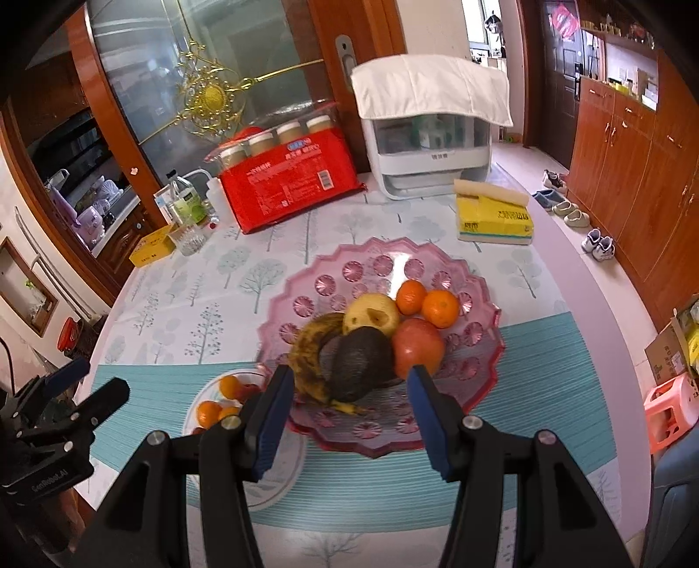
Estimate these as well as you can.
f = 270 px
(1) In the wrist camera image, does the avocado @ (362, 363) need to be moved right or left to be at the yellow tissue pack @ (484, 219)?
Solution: right
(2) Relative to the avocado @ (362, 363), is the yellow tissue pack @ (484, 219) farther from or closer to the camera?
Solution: farther
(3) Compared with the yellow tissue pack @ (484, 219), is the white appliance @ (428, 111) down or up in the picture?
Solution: up
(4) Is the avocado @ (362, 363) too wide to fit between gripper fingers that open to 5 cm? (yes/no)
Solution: yes
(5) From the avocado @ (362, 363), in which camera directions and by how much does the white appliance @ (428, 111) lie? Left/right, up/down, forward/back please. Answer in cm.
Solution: right by 11.7 cm, up by 37.2 cm, forward by 10.1 cm
